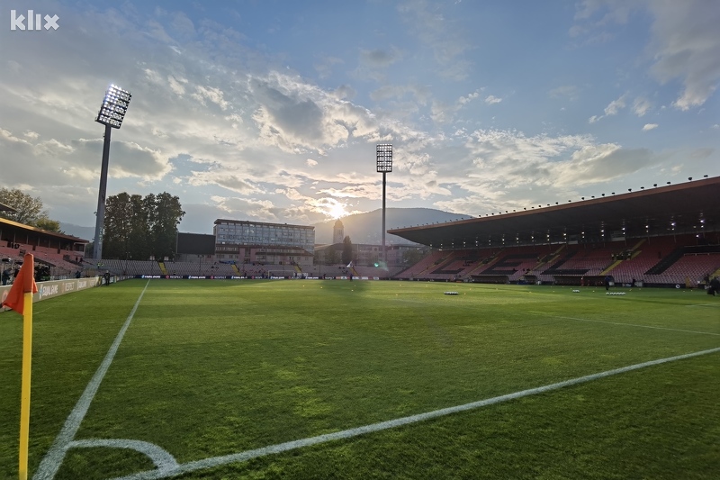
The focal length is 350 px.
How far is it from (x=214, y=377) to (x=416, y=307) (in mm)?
12158

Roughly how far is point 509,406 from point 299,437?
8.30 feet

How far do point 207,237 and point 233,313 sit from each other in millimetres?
67977

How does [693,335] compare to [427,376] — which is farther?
[693,335]

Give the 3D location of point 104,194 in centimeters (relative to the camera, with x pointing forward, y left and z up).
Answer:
(4722, 3463, 623)

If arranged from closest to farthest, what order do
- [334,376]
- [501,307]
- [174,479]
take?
[174,479] < [334,376] < [501,307]

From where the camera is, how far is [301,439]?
131 inches

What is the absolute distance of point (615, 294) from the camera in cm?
2600

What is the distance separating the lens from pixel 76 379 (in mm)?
5105

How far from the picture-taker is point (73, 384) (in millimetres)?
4895

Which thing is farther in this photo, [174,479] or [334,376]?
[334,376]

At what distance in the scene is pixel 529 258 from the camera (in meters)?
60.4

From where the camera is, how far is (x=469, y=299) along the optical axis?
21.5 metres

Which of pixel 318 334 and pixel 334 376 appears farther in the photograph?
pixel 318 334

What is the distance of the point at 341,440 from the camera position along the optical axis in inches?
129

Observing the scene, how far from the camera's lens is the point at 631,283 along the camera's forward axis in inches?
1646

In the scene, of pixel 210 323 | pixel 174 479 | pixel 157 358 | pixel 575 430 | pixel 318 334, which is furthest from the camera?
pixel 210 323

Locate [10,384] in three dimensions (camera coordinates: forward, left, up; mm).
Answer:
(4855, 4880, -2022)

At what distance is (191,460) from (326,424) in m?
1.28

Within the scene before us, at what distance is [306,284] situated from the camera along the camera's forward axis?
44781 mm

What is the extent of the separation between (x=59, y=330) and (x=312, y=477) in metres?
10.2

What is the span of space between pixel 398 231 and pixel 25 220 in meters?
71.5

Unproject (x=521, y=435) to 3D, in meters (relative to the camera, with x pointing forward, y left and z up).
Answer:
(3.45, -1.60, -1.94)
